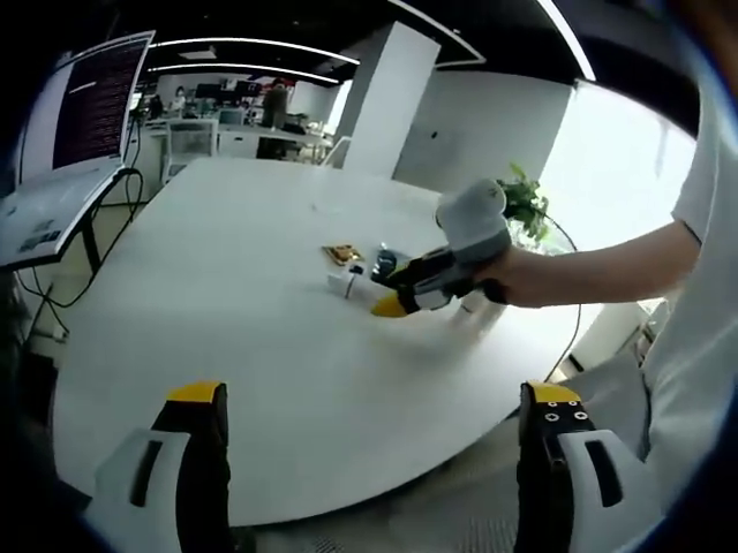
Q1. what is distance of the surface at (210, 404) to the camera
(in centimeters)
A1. Approximately 7.0 centimeters

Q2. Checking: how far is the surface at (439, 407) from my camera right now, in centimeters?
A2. Approximately 24.1 centimeters

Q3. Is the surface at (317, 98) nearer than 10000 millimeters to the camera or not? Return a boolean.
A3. True

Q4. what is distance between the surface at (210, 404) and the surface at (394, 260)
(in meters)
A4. Approximately 0.436 meters

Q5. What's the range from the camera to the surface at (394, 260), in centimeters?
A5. Approximately 48.6 centimeters

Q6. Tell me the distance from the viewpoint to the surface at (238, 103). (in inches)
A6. Approximately 114.3 inches

